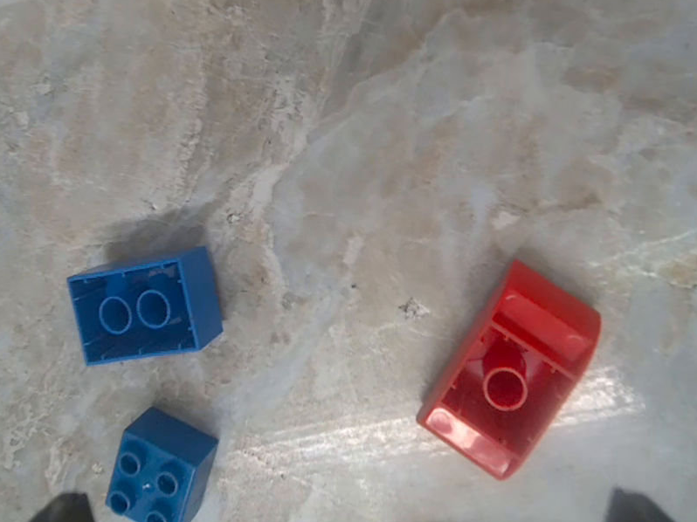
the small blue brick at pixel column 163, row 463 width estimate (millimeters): 35
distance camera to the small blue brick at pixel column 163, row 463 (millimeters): 219
